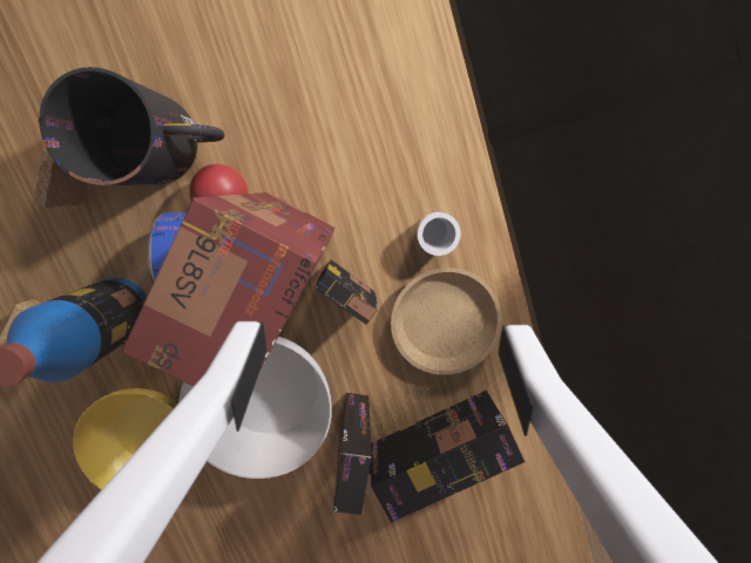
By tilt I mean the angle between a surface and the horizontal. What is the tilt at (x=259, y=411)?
0 degrees
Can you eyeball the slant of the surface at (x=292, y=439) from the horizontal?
68 degrees
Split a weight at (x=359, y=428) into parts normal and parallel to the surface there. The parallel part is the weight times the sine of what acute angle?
90 degrees
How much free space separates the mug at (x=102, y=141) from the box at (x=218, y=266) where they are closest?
0.059 m
